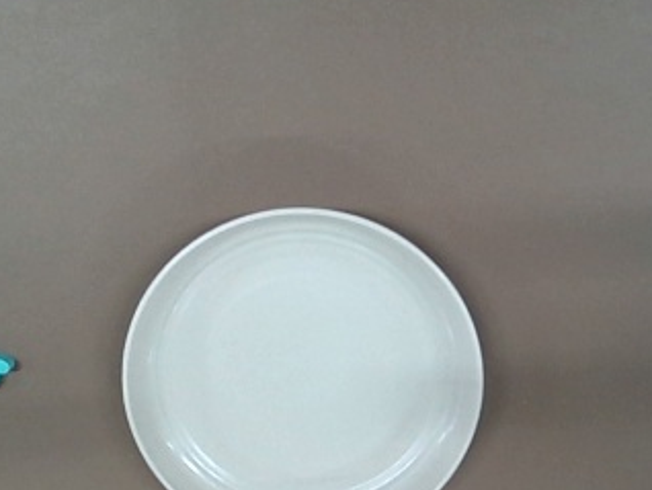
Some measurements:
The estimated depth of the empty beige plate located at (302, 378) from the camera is 45.4 cm.
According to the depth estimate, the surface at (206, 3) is 42.5 cm from the camera.
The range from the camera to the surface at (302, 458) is 46.2 cm.
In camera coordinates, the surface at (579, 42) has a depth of 42.4 cm.
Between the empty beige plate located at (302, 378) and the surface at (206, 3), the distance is 20.8 cm.
